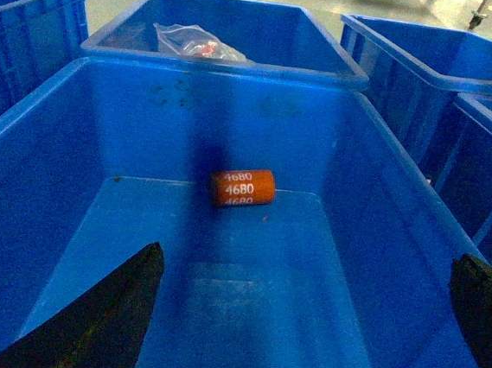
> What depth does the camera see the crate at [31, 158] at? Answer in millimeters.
About 283 mm
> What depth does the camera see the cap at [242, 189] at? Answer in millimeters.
About 436 mm
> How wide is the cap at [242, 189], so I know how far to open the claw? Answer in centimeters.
About 4.3 cm
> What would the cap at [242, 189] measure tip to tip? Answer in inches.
About 3.2 in
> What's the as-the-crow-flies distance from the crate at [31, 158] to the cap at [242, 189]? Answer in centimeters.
About 22.7 cm
